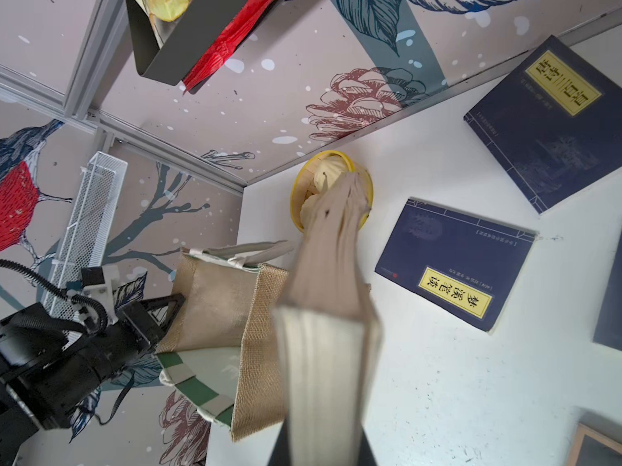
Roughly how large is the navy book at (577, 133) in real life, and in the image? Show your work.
True size ~ 18.2 cm
Edges: (521, 63), (609, 174)
Size in pixels = sqrt((609 - 521)**2 + (174 - 63)**2) = 142 px
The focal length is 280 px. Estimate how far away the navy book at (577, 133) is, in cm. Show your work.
Depth = focal length * true size / size in pixels = 280 * 18.2 / 142 = 35.9 cm
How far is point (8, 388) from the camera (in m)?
0.296
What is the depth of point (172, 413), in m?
0.696
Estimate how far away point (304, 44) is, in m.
0.457
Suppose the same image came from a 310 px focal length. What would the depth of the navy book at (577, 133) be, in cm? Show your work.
Depth = focal length * true size / size in pixels = 310 * 18.2 / 142 = 39.7 cm
